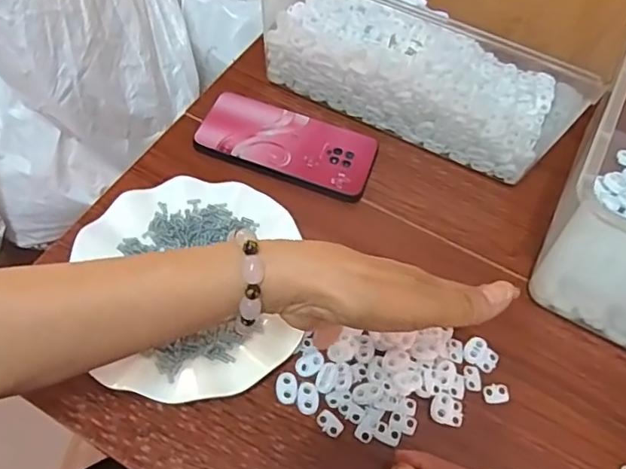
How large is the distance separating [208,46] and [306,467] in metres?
0.69

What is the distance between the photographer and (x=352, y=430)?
394mm

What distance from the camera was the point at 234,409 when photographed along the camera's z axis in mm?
396

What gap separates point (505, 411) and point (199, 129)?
13.76 inches

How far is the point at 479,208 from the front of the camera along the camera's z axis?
0.53 m

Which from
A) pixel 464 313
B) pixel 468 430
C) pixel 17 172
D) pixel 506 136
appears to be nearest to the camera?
pixel 464 313

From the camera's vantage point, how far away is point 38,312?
0.827ft

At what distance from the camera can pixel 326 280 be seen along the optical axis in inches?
10.93

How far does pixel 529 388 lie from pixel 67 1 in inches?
25.40

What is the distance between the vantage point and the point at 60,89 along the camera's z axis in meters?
0.68

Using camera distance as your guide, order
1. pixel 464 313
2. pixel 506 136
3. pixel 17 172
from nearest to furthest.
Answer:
pixel 464 313, pixel 506 136, pixel 17 172

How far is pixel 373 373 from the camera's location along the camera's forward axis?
16.37 inches

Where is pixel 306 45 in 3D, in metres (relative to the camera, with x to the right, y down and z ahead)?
(-0.007, -0.179, 0.526)

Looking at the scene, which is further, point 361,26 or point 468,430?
point 361,26

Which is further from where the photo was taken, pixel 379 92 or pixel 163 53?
pixel 163 53

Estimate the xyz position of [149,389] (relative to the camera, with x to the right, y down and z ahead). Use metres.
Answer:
(-0.111, 0.105, 0.372)

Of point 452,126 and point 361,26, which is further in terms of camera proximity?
point 361,26

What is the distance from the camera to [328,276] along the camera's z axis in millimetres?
279

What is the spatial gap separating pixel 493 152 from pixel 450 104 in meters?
0.06

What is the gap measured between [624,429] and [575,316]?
3.43 inches

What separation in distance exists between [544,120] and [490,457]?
0.33 m

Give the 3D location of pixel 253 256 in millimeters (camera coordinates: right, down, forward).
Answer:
(-29, 11, 271)

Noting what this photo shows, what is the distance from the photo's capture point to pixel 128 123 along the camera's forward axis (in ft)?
2.48
